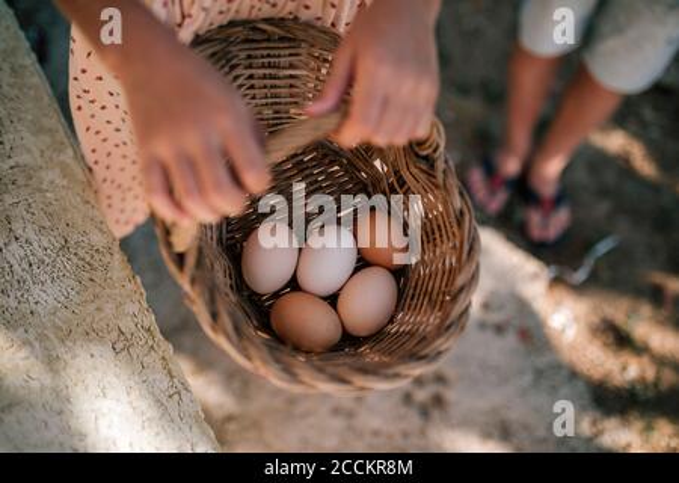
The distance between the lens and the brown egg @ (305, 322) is 0.81 m.
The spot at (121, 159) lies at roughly 0.83 m from the camera.
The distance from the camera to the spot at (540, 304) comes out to 1.10 m.
